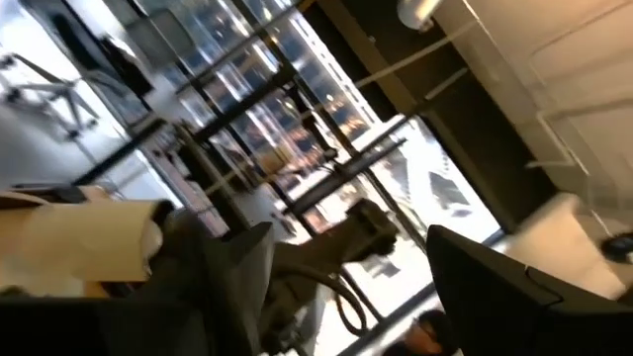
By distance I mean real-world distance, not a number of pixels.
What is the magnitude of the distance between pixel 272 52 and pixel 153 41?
41.96 inches

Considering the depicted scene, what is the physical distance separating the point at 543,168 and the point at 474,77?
1204 mm

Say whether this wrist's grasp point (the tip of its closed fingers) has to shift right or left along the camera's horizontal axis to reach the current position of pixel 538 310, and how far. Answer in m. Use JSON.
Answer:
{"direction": "right", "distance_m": 0.030}

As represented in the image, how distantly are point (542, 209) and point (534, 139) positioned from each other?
0.743 meters

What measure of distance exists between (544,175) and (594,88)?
123.5 cm

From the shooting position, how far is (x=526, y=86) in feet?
9.224

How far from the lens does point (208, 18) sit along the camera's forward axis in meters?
3.142

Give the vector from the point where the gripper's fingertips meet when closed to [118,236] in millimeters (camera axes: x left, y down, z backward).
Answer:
(245, 46, -260)

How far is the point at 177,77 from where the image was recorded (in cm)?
316.0

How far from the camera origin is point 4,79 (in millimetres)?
2051

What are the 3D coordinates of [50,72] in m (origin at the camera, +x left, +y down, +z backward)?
(2.065, -0.835, -2.434)

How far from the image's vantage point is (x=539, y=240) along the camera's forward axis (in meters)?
3.287

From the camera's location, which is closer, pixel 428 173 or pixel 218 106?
pixel 218 106

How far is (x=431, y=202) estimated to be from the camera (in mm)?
3484

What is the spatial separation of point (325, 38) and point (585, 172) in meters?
2.737

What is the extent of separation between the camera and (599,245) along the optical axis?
3.243 m

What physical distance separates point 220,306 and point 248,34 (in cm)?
350.2

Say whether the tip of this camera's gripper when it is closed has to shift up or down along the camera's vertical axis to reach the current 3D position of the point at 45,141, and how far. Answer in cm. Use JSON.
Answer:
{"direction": "up", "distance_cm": 27.1}

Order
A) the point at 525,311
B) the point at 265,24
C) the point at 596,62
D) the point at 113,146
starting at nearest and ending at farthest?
1. the point at 525,311
2. the point at 596,62
3. the point at 113,146
4. the point at 265,24

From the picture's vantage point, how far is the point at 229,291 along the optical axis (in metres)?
0.069

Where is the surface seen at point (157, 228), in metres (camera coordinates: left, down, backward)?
(0.213, 0.063, -0.420)

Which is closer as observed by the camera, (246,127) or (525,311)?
(525,311)

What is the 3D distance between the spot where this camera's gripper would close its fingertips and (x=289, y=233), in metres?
1.238

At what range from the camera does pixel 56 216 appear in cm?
38.0

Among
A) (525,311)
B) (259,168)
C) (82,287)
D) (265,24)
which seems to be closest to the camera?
(525,311)

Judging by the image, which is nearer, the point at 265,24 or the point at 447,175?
the point at 265,24

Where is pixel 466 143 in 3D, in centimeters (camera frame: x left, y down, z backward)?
(-149.8, -38.2, -325.3)
